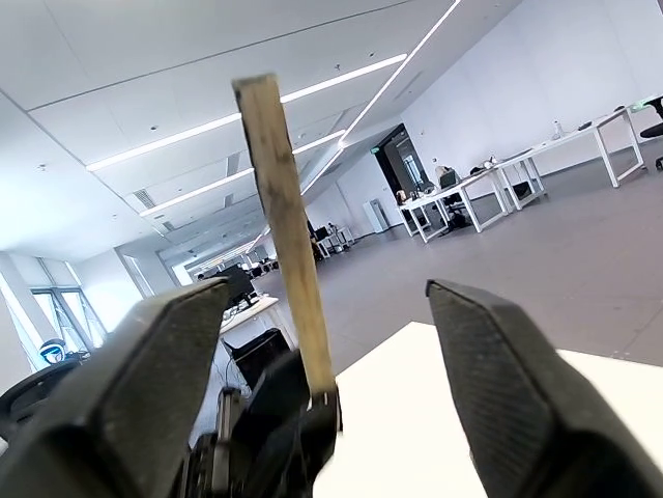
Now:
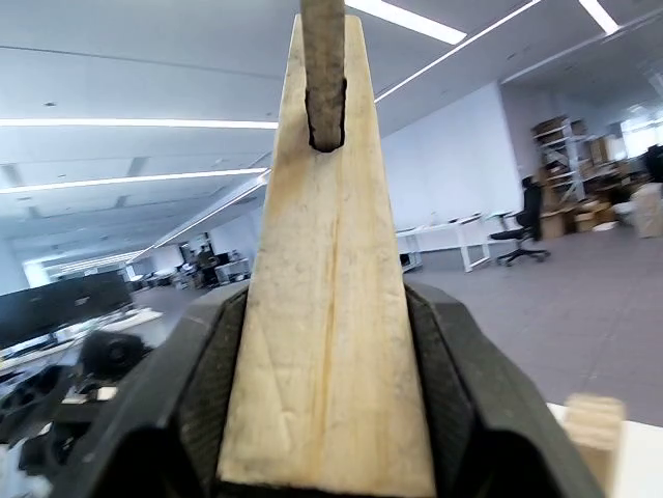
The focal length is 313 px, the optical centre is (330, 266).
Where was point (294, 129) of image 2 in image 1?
moved
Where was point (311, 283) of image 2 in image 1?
moved
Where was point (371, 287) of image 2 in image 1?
moved
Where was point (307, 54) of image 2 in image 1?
moved
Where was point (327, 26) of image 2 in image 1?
moved
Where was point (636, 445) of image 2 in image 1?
out of view
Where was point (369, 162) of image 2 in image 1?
moved
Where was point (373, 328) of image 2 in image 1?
moved
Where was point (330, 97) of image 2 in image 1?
moved
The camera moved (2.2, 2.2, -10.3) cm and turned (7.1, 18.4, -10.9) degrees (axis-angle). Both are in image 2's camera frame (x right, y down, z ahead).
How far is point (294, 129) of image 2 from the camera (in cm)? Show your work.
Same point in image 1: it moved, so can't triangulate
Depth ≈ 10.4 cm
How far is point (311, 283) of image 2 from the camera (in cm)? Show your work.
Same point in image 1: it moved, so can't triangulate
Depth ≈ 8.0 cm
